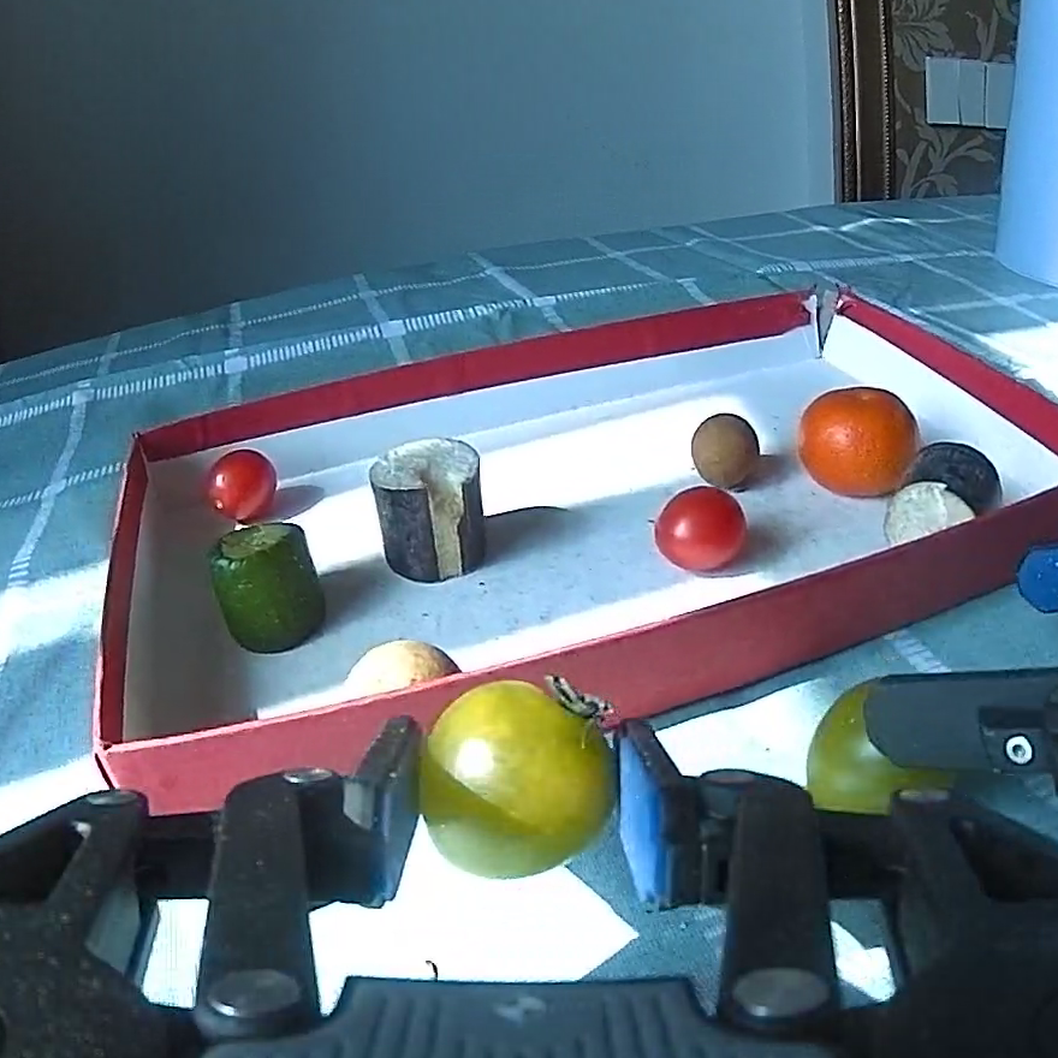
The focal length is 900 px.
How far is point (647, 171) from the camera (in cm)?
110.7
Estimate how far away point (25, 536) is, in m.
0.33
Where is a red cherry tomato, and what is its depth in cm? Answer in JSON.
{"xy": [700, 529], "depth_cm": 26.3}
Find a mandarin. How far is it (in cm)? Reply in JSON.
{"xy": [860, 431], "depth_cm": 28.8}
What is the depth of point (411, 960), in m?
0.17
